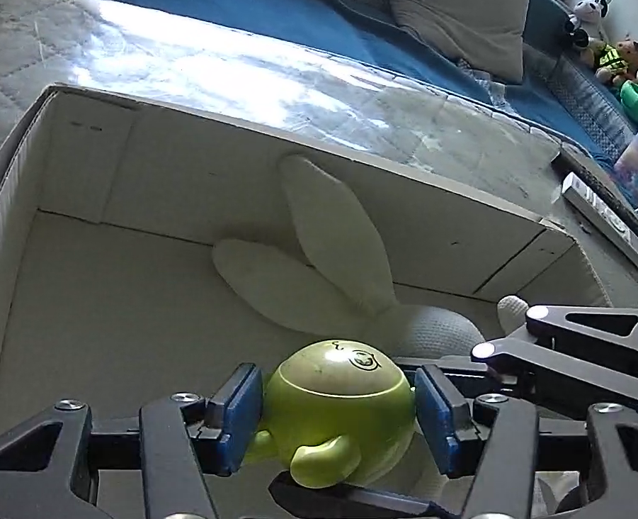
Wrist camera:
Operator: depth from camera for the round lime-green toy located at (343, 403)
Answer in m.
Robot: 0.134
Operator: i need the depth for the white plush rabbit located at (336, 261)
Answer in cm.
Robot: 21.8
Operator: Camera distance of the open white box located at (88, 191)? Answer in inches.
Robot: 7.7
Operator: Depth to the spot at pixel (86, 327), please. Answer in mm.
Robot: 183
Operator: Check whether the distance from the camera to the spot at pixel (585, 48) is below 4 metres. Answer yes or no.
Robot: yes
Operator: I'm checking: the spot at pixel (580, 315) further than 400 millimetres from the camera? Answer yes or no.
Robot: no
